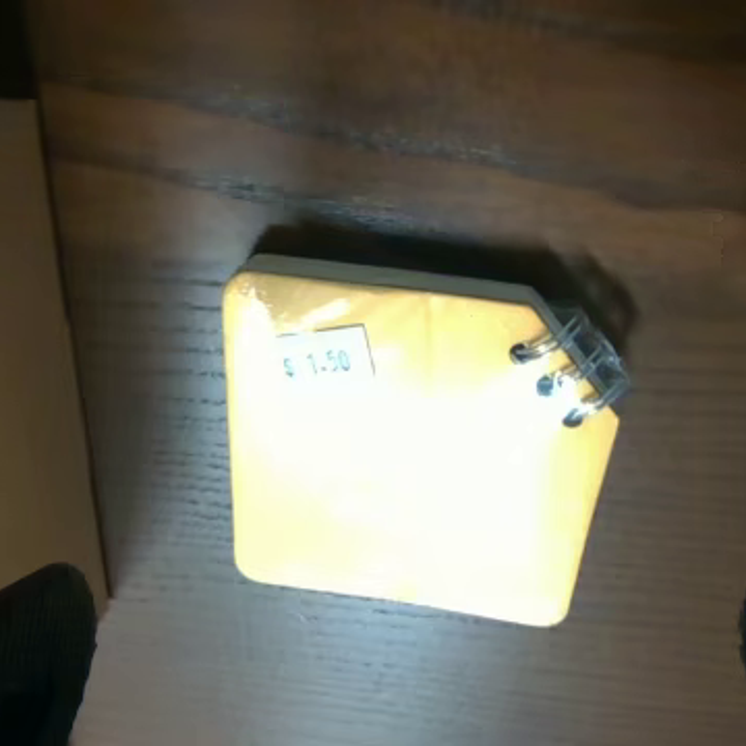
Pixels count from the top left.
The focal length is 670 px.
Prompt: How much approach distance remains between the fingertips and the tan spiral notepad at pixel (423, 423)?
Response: 50 millimetres

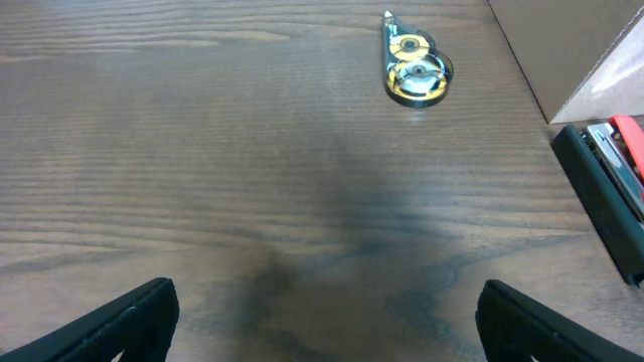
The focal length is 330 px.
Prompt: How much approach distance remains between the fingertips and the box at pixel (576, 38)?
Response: 135 millimetres

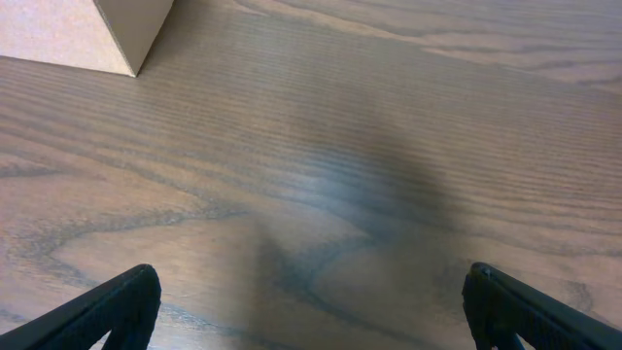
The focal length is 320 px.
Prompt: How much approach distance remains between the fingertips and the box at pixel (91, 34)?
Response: 151 millimetres

